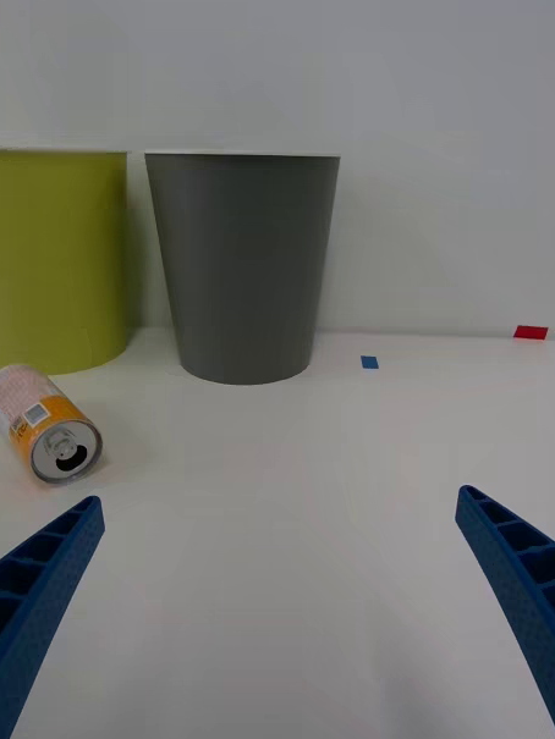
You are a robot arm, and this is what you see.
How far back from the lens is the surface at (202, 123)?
574 millimeters

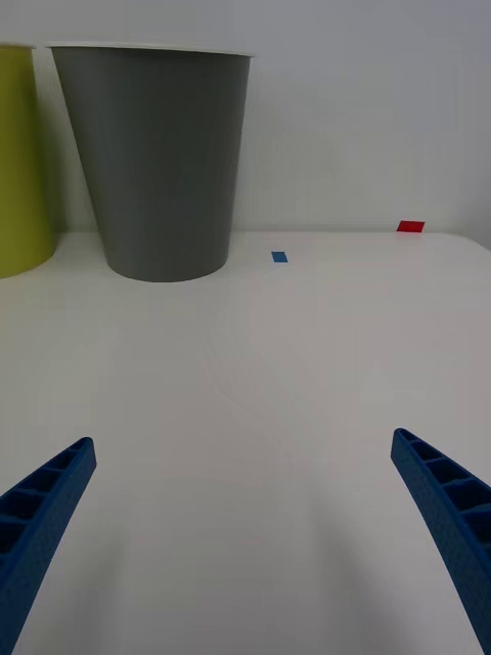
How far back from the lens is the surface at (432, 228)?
671 millimeters

